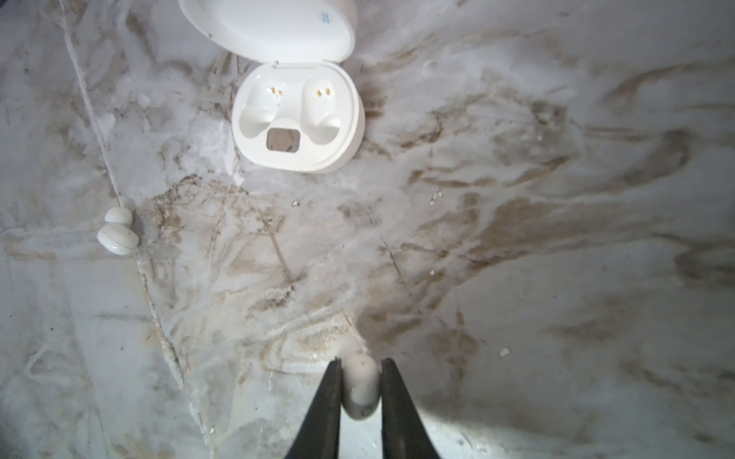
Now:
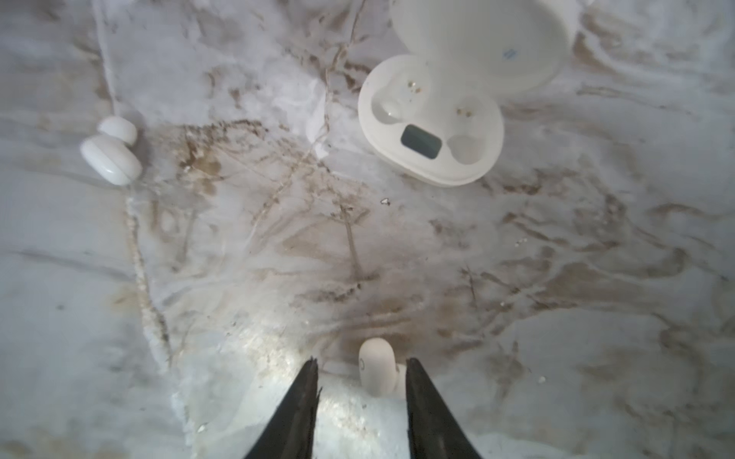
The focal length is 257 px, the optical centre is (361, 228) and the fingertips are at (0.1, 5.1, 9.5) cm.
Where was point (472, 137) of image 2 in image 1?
[333, 112]
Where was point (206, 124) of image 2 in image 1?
[166, 190]
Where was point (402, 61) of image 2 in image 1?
[256, 74]
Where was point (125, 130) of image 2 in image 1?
[121, 214]
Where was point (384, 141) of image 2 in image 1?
[258, 152]
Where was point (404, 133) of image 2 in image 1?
[267, 139]
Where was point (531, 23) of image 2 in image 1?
out of view
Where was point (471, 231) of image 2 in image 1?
[379, 204]
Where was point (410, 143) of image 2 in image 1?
[277, 145]
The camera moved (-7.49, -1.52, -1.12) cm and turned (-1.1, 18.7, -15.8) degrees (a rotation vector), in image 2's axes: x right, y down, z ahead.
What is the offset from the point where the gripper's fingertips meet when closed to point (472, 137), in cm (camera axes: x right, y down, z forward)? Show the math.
Same point in image 1: (333, 112)
Lens distortion: small
Without the rotation = (333, 112) rotated by (1.1, -18.7, 15.8) degrees = (280, 82)
Shift in x = 280 - 472 = -192 px
Pixels from centre = 280 - 361 = -81 px
Depth = (focal length · move right - pixels from centre · move ahead) / shift = (257 · (-7.49) - (-81) · (-1.12)) / (-192) = (-1924.93 - 90.72) / (-192) = -2015.65 / (-192) = 10.5 cm
Right of the camera ≈ 4.5 cm
Down from the camera ≈ -3.5 cm
From the fingertips = (right, down, depth) - fingertips = (4.5, -3.5, 10.5) - (0.1, 5.1, 9.5) = (4.4, -8.6, 1.0) cm
If I closed now, would that point be between the fingertips? no
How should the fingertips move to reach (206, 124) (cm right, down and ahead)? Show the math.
Same point in image 1: (166, 190)
Lens distortion: small
Without the rotation = (166, 190) rotated by (1.1, -18.7, 15.8) degrees = (11, 81)
Shift in x = 11 - 206 = -195 px
Pixels from centre = 11 - 361 = -350 px
Depth = (focal length · move right - pixels from centre · move ahead) / shift = (257 · (-7.49) - (-350) · (-1.12)) / (-195) = (-1924.93 - 392) / (-195) = -2316.93 / (-195) = 11.9 cm
Right of the camera ≈ -7.2 cm
Down from the camera ≈ -4.5 cm
From the fingertips = (right, down, depth) - fingertips = (-7.2, -4.5, 11.9) - (0.1, 5.1, 9.5) = (-7.3, -9.6, 2.4) cm
If I closed now, would that point be between the fingertips? no
